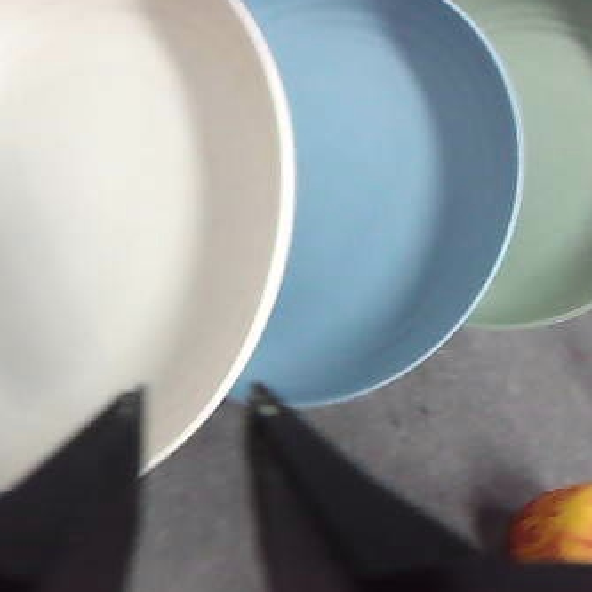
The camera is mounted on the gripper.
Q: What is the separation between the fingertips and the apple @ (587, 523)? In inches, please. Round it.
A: 13 inches
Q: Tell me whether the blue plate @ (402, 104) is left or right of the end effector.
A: Right
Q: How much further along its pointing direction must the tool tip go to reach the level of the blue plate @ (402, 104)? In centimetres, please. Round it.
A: 25 centimetres
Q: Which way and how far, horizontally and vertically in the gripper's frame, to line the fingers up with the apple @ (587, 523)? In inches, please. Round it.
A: Right: 7 inches; down: 7 inches
